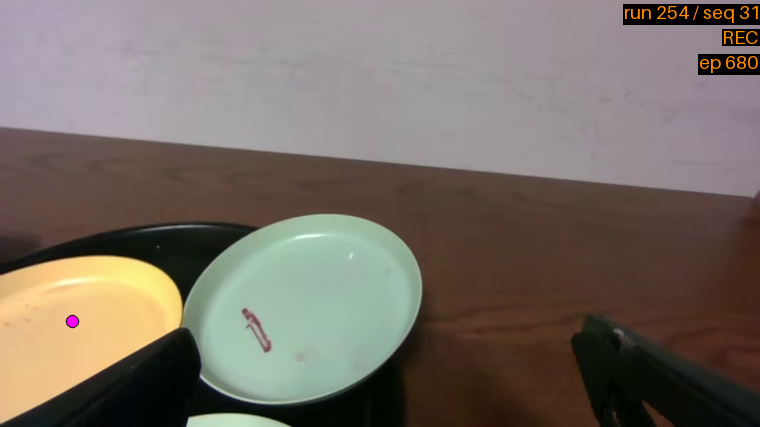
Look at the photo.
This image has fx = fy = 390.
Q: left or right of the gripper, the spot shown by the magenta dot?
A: left
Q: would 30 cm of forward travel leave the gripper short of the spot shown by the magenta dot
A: No.
